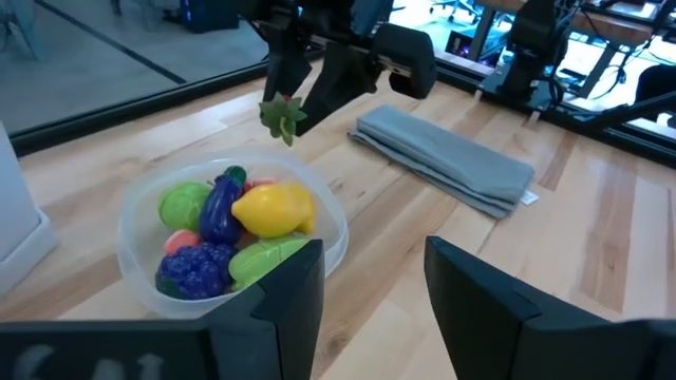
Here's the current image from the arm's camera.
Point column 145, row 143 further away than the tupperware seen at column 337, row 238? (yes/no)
yes
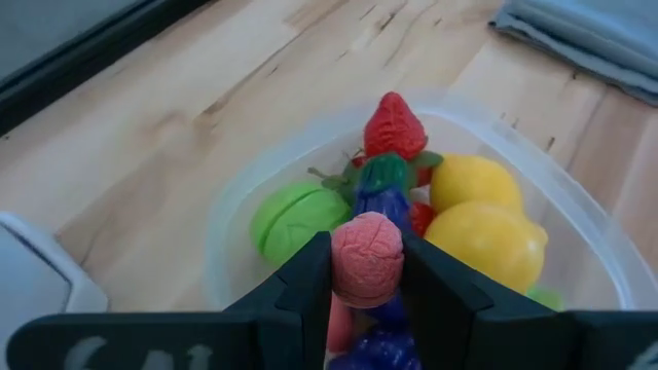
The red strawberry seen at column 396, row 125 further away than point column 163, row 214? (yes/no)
no
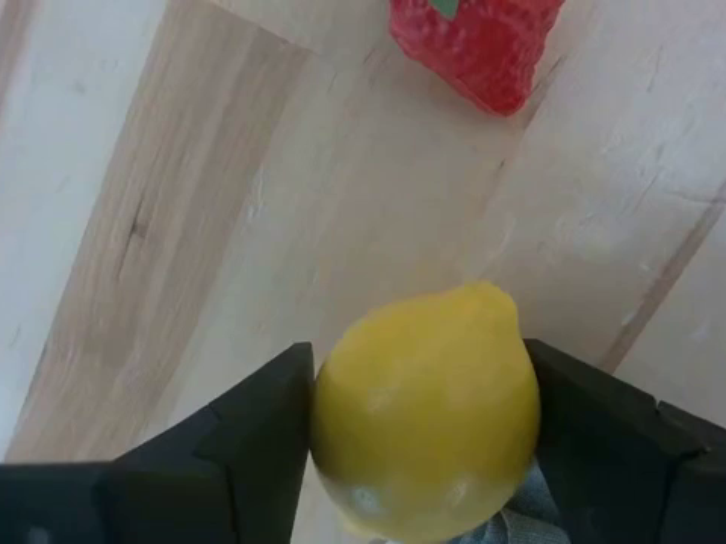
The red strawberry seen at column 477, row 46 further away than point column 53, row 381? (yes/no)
no
